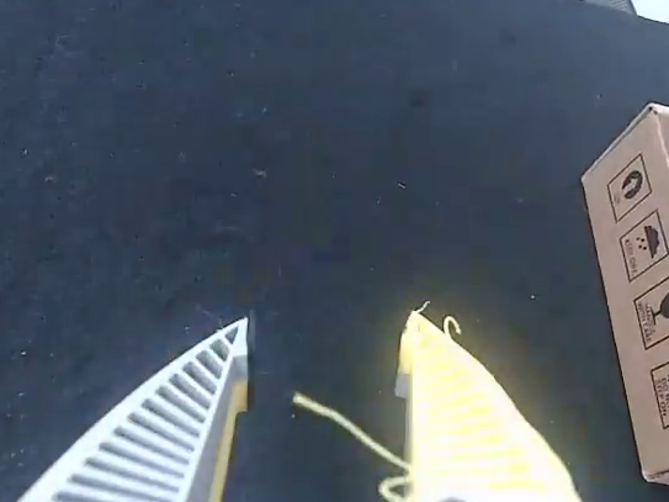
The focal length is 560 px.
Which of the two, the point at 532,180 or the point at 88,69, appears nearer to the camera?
the point at 88,69

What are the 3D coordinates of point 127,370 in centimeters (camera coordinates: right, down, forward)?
(-6.8, 3.9, 18.2)

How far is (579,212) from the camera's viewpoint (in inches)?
10.83

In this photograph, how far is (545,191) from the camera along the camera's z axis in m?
0.28

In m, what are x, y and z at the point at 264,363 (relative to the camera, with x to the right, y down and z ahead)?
(-0.025, 0.039, 0.196)

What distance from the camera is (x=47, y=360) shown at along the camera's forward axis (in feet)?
0.58

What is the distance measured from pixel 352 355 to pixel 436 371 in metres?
0.09

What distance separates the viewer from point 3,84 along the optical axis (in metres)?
0.23

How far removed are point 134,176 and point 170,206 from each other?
0.02 meters

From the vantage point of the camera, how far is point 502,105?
0.31m

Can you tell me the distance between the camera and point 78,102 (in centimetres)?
23.9

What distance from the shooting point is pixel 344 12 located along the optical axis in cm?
31.9

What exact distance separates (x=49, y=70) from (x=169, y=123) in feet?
0.19

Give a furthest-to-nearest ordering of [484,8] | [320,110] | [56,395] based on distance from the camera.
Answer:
[484,8]
[320,110]
[56,395]

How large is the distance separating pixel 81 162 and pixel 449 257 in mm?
156

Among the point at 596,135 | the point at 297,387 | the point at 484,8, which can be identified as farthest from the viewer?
the point at 484,8

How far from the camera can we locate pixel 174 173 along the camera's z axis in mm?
230

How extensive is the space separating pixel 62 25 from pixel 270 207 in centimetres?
13.7

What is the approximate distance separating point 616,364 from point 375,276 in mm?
105

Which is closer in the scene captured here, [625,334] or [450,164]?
[625,334]

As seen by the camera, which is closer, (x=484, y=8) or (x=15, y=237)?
(x=15, y=237)

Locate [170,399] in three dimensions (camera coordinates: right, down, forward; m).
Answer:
(-0.030, 0.027, 0.102)

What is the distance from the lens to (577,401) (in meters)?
0.22
